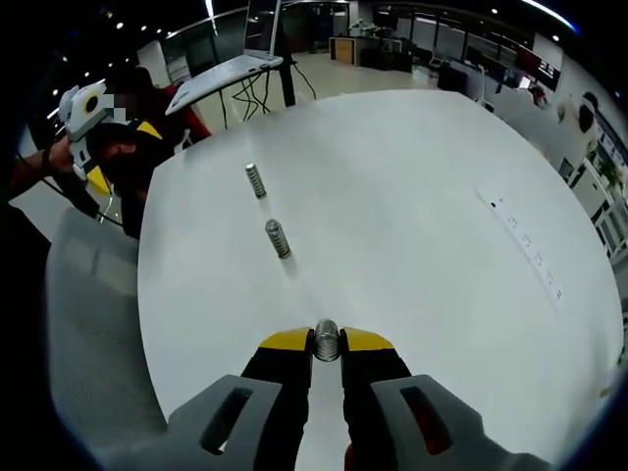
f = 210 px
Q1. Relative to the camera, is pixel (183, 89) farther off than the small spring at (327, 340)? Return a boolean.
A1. True

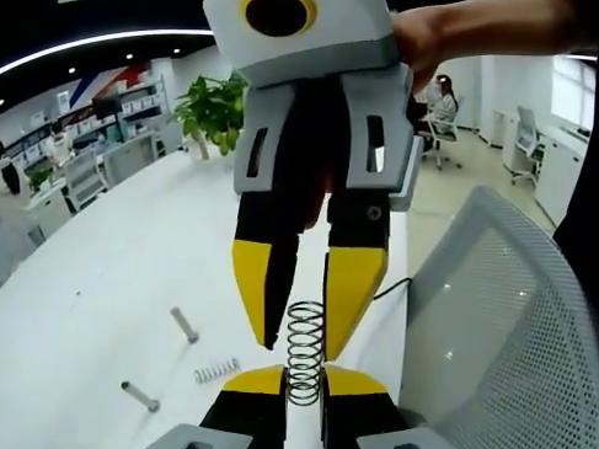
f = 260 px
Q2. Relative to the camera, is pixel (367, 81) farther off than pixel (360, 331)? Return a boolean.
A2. False

